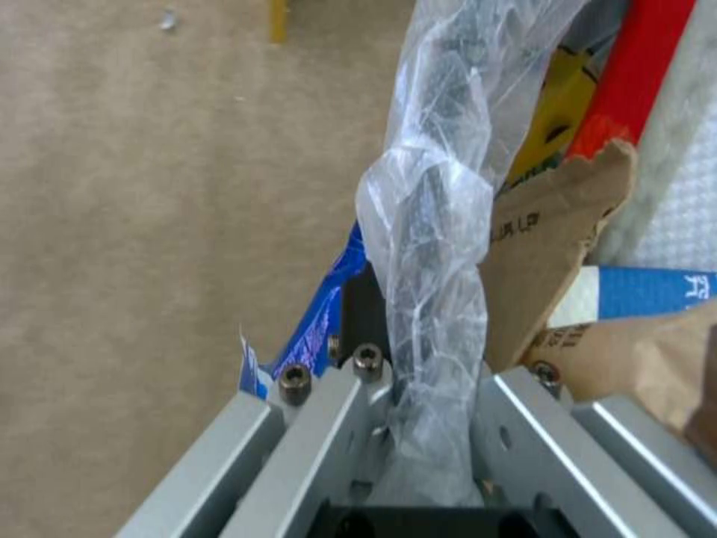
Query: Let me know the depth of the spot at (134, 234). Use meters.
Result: 0.459 m
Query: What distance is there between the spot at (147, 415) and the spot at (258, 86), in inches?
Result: 15.2 in
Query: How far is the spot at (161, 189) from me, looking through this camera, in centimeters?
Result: 48.5 cm
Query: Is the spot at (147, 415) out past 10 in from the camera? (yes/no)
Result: yes
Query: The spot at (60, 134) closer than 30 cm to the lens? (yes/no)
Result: no
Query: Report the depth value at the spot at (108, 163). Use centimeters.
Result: 48.8 cm
